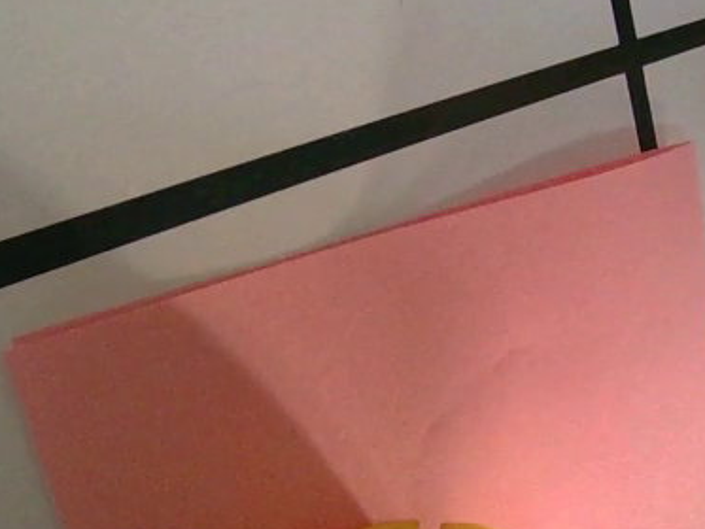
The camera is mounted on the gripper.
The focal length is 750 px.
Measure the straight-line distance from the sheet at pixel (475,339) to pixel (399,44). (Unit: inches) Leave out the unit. 1.5
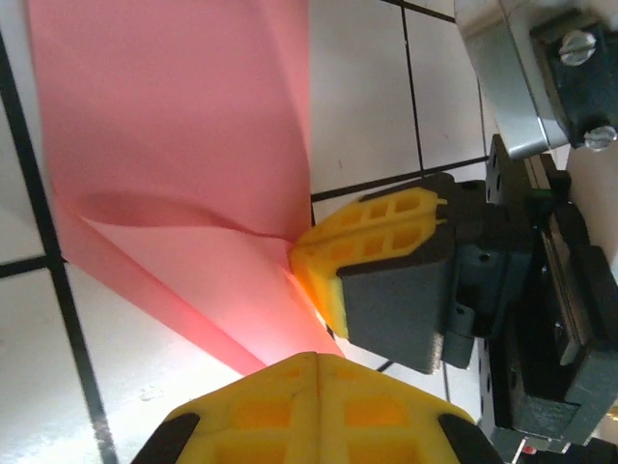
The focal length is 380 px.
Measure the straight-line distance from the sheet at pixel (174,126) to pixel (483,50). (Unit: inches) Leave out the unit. 3.8
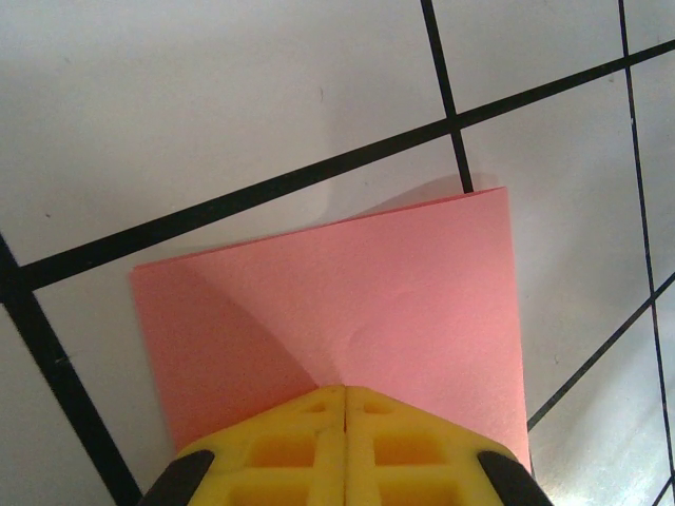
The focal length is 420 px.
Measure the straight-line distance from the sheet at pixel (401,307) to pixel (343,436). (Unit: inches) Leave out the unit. 1.5
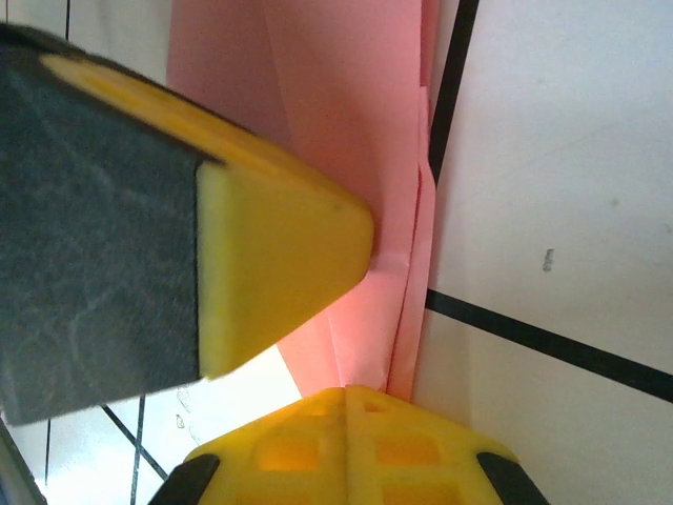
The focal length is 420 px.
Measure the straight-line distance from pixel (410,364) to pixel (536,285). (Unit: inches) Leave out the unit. 1.2
